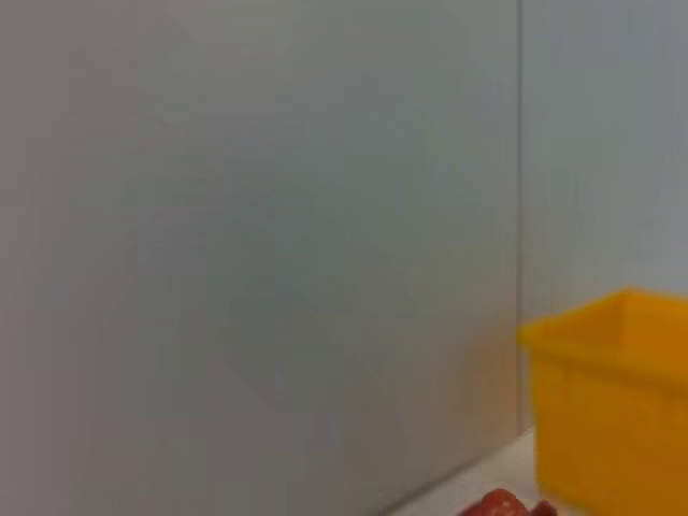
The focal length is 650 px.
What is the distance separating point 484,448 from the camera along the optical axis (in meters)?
0.500

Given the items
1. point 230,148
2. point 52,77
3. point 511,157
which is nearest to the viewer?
point 52,77

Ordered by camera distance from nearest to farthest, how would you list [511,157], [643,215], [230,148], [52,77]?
1. [52,77]
2. [230,148]
3. [511,157]
4. [643,215]

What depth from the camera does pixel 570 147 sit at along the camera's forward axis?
521mm

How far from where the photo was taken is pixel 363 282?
0.391m

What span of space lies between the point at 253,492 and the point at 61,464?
111mm

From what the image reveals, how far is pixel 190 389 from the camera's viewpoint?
0.332m

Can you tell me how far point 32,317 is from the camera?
285mm

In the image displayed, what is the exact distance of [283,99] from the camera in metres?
0.339

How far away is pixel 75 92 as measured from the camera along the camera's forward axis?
0.281 meters

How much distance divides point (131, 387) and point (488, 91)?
29.5 centimetres

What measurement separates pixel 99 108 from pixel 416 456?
11.84 inches

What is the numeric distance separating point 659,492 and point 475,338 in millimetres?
147

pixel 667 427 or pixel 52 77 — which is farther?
pixel 667 427

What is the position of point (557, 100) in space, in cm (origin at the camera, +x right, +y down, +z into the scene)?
(16.7, -12.2, 50.1)

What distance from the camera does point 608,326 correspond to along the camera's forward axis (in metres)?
0.494

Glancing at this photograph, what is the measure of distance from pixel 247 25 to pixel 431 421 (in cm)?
28.3

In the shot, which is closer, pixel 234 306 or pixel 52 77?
pixel 52 77

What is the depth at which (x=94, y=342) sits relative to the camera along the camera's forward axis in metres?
0.303

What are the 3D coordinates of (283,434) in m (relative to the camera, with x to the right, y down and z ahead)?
(-0.030, 0.099, 0.373)

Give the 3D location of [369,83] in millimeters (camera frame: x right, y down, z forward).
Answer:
(18, -101, 373)

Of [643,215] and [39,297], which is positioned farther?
[643,215]

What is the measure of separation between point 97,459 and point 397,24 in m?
0.284
